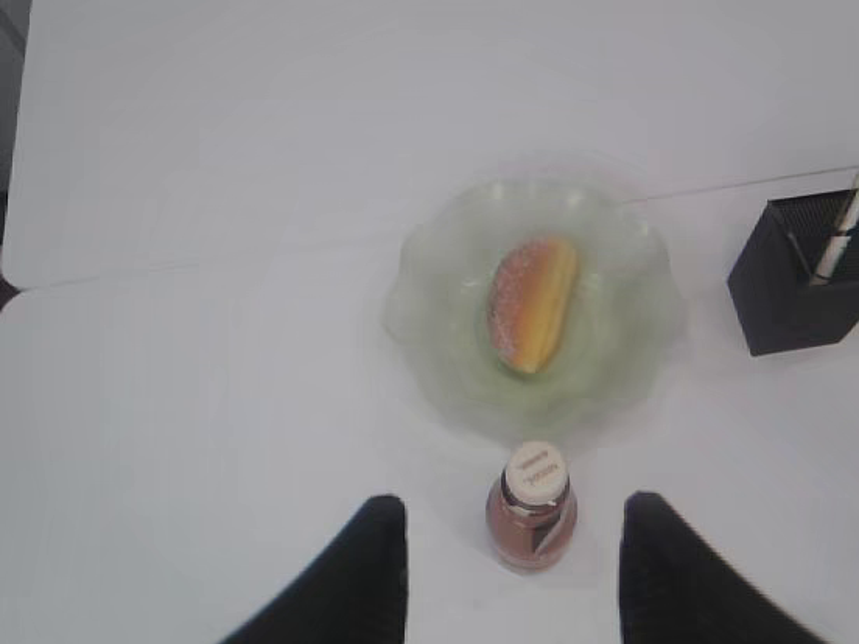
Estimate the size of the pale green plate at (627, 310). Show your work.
Actual size ≈ 21.3 cm
Edges: (416, 375), (657, 235)
Size in the image = √((657 - 416)² + (375 - 235)²) = 279 px
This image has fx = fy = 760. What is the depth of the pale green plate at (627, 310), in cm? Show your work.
Distance = focal length × actual size / size in the image = 760 × 21.3 / 279 = 58.0 cm
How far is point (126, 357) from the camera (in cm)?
60.5
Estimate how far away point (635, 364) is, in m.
0.558
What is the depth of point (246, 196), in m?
0.671
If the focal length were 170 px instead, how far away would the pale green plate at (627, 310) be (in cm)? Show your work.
Distance = focal length × actual size / size in the image = 170 × 21.3 / 279 = 13.0 cm
